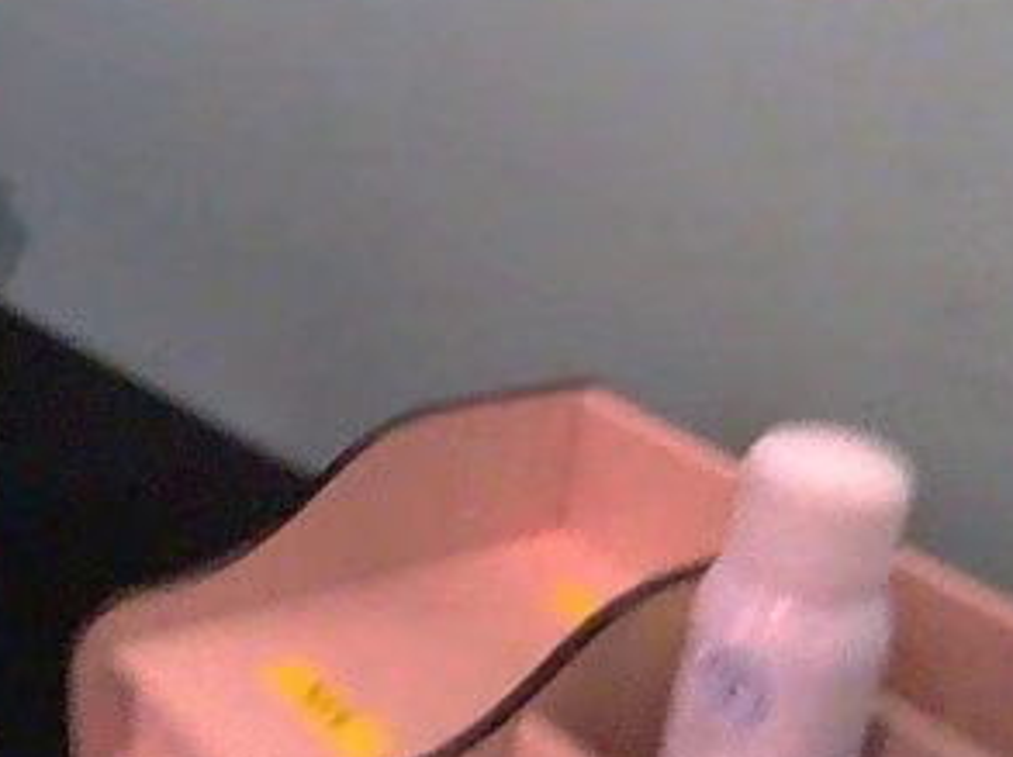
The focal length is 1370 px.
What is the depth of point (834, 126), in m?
0.455
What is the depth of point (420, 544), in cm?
44.8
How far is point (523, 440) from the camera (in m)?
0.458
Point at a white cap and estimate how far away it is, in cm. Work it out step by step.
Pixel: (821, 506)
Edges: (738, 488), (899, 528)
Size in the image = sqrt((899 - 738)^2 + (528 - 488)^2) = 166 px
Physical size ≈ 3.4 cm
Depth = focal length * physical size / size in the image = 1370 * 3.4 / 166 = 28.1 cm
